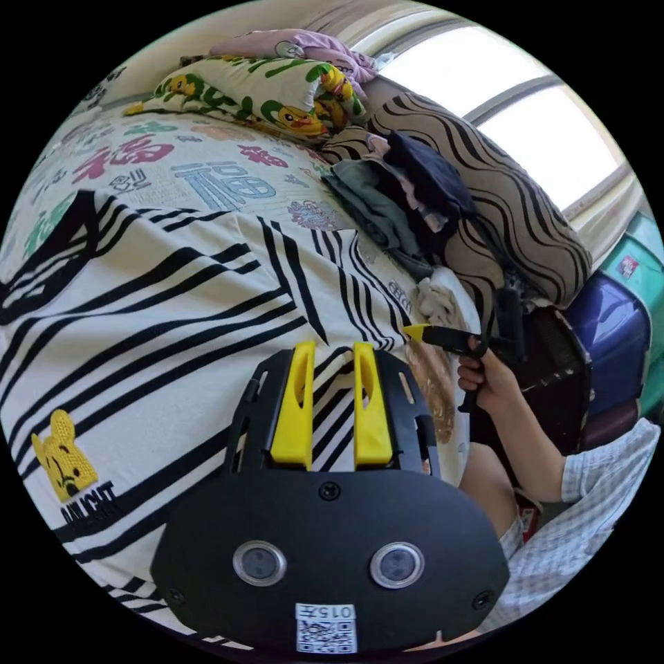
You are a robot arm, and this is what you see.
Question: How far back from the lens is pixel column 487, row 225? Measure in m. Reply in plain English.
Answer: The camera is separated from pixel column 487, row 225 by 0.644 m.

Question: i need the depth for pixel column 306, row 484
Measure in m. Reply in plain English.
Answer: Along the camera's viewing axis, pixel column 306, row 484 is 0.048 m out.

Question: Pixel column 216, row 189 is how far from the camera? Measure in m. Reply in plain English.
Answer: The camera's distance to pixel column 216, row 189 comes out to 0.254 m.

